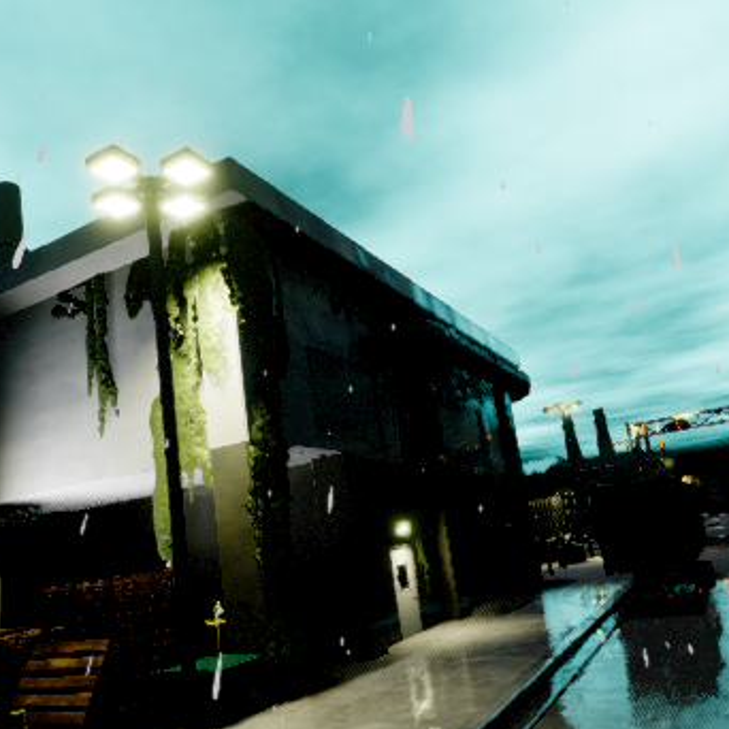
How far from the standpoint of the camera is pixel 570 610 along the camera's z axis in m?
19.8

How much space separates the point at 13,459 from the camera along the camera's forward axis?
17.2 metres

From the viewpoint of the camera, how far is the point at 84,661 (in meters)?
11.0

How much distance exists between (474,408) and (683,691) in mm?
18514

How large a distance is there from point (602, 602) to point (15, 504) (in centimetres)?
1738

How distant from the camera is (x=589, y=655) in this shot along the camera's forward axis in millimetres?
14080

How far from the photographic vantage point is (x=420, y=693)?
11627 mm

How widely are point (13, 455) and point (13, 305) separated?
154 inches

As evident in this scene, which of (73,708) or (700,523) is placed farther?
(700,523)

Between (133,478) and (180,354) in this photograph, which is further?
(133,478)

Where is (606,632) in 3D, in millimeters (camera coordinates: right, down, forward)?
(5943, 6636, 16637)

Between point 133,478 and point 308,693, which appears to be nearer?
point 308,693

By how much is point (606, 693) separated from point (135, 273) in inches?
516

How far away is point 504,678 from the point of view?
1199 cm

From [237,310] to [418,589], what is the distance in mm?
10543

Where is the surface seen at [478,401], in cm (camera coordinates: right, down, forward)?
(487, 170, 2950)

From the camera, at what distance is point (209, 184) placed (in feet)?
46.4

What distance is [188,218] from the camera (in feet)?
48.2

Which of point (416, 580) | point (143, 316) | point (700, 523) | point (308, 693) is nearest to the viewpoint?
point (308, 693)

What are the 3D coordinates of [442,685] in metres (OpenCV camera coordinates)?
(1.40, 5.85, 12.09)

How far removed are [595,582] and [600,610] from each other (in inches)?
342

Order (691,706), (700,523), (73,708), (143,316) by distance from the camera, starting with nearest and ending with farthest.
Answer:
(691,706), (73,708), (143,316), (700,523)

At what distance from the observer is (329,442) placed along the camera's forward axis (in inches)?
635
